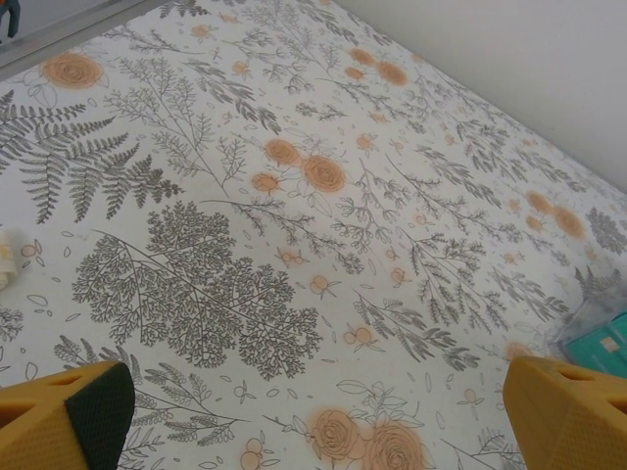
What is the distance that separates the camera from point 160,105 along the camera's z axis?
1.034ft

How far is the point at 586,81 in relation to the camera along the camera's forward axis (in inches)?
19.32

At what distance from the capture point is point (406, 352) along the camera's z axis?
276 millimetres

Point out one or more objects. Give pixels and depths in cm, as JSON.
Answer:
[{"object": "floral cloth", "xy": [246, 225], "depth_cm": 28.5}]

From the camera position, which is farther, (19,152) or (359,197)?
(359,197)

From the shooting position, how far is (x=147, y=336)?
225 millimetres

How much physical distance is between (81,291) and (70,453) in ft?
0.578

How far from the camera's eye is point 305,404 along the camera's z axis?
235 mm

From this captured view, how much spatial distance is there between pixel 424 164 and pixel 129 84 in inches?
11.06

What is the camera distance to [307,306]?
0.882ft

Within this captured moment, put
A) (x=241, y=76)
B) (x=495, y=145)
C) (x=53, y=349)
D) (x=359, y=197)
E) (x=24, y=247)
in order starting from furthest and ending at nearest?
1. (x=495, y=145)
2. (x=241, y=76)
3. (x=359, y=197)
4. (x=24, y=247)
5. (x=53, y=349)

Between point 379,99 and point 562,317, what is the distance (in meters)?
0.282

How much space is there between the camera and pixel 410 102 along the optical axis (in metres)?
0.440

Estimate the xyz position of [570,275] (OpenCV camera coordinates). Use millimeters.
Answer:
(261, 40, 382)

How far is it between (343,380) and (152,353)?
0.119 metres

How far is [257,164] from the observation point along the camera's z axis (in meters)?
0.318

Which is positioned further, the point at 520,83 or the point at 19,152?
the point at 520,83

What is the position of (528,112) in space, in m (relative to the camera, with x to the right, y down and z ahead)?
(0.313, -0.176, 0.547)
